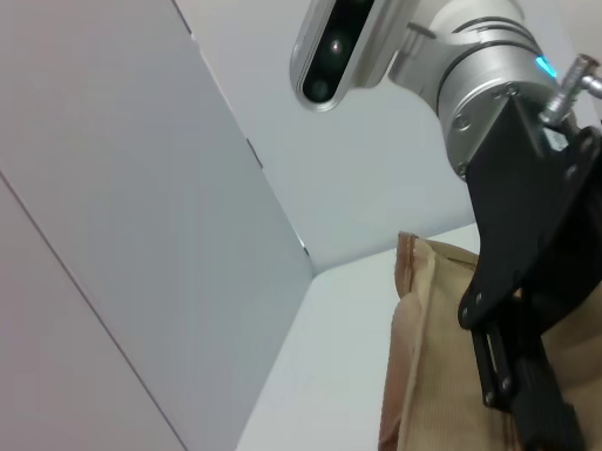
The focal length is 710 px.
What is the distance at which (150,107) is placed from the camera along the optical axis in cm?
73.9

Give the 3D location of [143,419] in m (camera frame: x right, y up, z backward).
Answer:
(-0.130, -0.161, -0.589)

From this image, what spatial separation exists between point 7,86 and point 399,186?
1.608 feet

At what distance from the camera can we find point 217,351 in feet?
2.343

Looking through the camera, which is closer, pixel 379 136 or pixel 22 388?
pixel 22 388

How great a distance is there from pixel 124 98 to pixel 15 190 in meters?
0.196

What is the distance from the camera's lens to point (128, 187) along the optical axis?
0.665m

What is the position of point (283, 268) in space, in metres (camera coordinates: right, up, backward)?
(-0.022, -0.054, -0.902)

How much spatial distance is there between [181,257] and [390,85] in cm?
32.7

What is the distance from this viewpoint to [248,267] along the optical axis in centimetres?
82.3

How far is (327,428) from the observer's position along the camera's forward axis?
0.648 metres

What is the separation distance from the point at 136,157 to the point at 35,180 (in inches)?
5.62

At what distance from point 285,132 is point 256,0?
160mm

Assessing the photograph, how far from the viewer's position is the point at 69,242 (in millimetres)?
573

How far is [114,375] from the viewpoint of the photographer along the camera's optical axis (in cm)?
57.5

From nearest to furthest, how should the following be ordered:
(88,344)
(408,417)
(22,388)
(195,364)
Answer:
(408,417) → (22,388) → (88,344) → (195,364)

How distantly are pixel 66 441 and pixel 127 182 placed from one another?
9.75 inches

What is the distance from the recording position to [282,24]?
841mm

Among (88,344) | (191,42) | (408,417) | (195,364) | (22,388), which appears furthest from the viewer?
(191,42)

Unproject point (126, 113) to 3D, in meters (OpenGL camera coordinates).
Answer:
(-0.169, 0.108, -0.697)

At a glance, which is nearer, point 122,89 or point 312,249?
point 122,89

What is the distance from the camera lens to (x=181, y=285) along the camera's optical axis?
2.270ft

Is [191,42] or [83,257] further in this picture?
[191,42]
